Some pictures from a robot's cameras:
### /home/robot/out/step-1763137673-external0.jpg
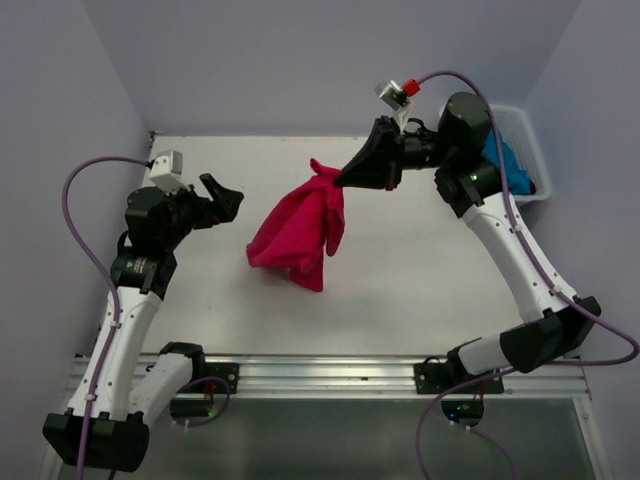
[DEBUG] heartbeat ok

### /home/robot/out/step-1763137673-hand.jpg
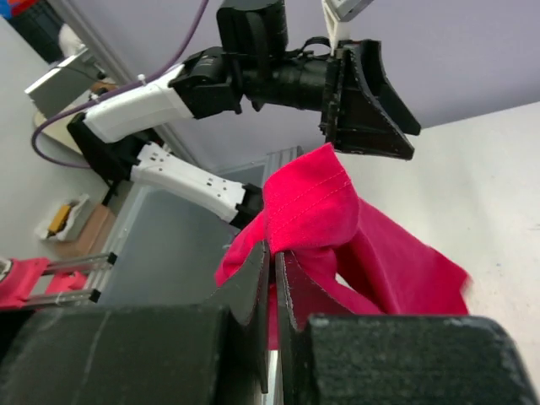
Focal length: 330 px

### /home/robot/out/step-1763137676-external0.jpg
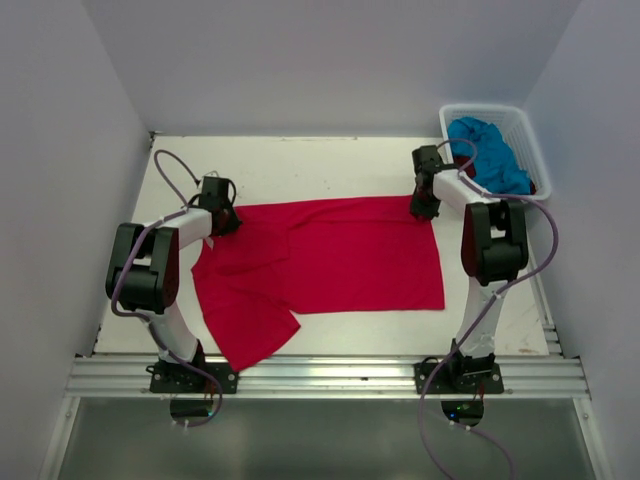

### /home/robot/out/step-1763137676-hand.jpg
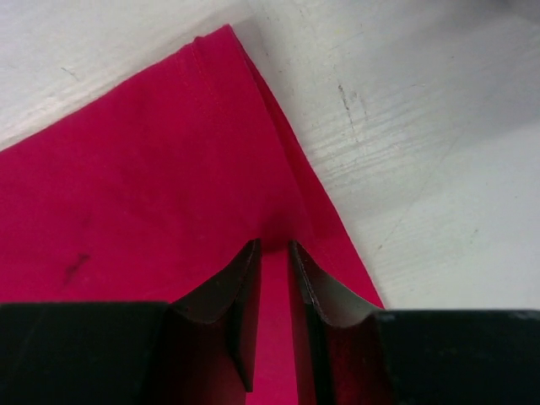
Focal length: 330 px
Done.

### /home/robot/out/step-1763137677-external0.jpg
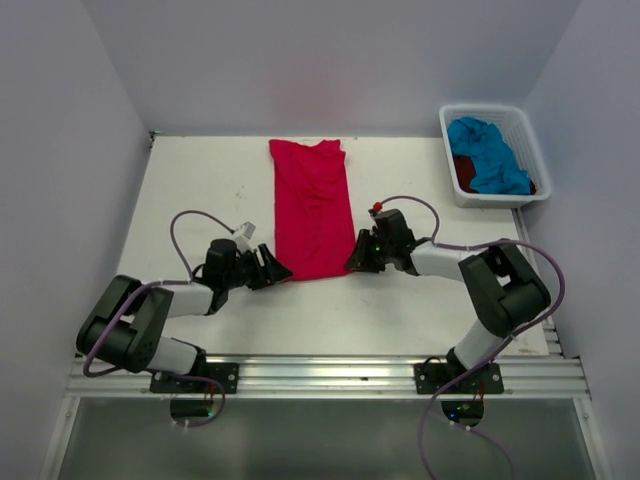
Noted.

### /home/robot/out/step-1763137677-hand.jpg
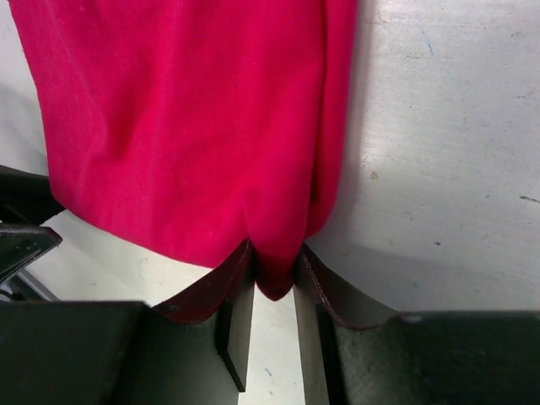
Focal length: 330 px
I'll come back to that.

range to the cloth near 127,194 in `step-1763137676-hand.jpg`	14.8cm.
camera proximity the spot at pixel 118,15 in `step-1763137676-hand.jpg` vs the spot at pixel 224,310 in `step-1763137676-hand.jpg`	The spot at pixel 224,310 in `step-1763137676-hand.jpg`.
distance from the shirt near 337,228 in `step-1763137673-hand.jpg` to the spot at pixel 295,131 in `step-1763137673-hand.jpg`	74.1cm.
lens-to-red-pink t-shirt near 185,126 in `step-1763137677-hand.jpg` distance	14.5cm.
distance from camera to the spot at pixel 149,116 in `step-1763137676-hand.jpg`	13.3cm.
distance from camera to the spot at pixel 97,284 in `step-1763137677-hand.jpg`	31.6cm.
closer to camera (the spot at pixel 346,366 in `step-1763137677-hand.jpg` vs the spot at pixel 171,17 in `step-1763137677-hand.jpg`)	The spot at pixel 346,366 in `step-1763137677-hand.jpg`.
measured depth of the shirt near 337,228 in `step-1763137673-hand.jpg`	13.6cm.
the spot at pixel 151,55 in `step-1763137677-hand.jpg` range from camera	14.6cm.
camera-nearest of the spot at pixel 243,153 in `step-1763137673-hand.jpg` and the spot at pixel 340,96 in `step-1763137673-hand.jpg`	The spot at pixel 340,96 in `step-1763137673-hand.jpg`.
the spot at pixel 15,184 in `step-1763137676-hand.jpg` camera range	14.3cm.
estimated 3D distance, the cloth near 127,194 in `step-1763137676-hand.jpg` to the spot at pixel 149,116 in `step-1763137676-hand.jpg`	3.8cm.
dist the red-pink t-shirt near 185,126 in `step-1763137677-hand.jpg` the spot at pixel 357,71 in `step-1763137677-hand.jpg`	7.6cm.
